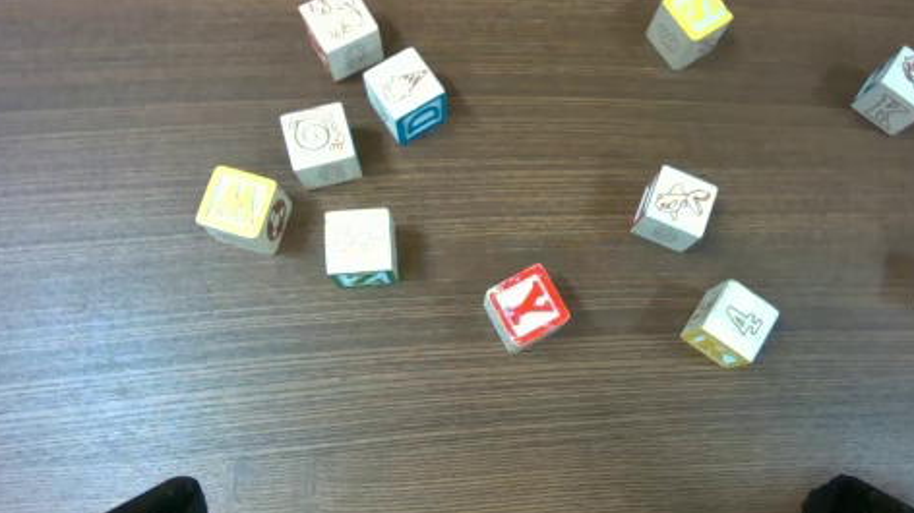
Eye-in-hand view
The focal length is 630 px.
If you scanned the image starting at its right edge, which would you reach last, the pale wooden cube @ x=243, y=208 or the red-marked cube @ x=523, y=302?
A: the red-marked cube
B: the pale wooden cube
B: the pale wooden cube
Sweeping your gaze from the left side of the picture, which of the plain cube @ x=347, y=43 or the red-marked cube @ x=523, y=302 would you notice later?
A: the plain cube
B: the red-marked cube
B: the red-marked cube
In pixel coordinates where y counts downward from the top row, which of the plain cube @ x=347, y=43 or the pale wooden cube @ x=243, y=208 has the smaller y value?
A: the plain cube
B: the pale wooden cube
A: the plain cube
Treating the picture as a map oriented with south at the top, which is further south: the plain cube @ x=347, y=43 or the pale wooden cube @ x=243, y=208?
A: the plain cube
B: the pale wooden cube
A: the plain cube
